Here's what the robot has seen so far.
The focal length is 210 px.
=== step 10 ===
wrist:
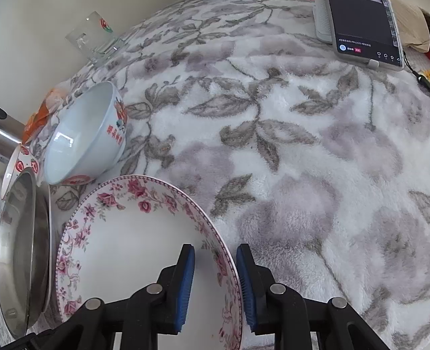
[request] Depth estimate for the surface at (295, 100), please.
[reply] 149 millimeters
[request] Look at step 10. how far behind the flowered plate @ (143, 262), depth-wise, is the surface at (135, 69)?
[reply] 110 millimeters
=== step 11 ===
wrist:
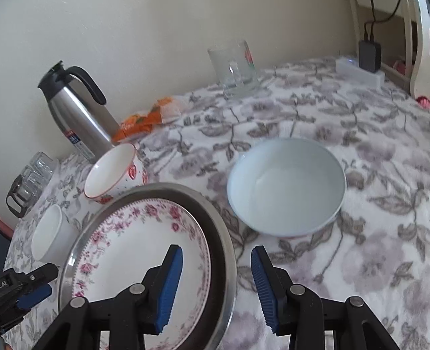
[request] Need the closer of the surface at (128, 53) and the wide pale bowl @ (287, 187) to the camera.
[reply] the wide pale bowl @ (287, 187)
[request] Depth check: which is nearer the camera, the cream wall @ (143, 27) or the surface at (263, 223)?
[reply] the surface at (263, 223)
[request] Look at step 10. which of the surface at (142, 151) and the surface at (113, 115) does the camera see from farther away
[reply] the surface at (142, 151)
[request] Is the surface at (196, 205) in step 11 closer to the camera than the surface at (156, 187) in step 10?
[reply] no
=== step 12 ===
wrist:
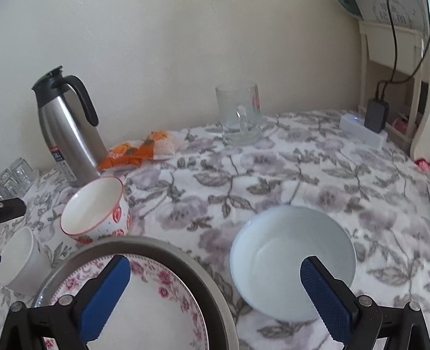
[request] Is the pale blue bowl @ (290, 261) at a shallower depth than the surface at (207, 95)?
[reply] yes
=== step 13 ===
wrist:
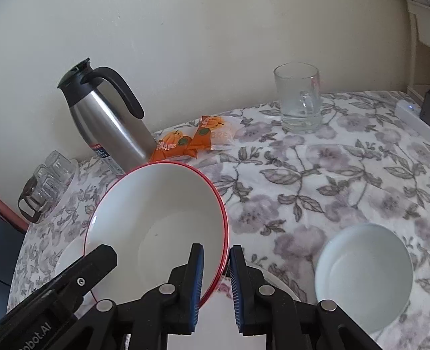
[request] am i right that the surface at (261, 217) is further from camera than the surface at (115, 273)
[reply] yes
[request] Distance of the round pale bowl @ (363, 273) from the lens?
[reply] 162 millimeters
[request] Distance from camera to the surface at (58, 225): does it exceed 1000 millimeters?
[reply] no
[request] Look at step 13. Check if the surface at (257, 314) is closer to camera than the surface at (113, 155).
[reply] yes
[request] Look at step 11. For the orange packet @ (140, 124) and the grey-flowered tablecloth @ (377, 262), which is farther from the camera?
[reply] the orange packet
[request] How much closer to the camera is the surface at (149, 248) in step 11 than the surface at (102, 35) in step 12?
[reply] 158 millimeters
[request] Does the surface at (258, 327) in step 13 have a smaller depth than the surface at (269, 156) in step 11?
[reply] yes
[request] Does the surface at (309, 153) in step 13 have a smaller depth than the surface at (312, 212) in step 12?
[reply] no
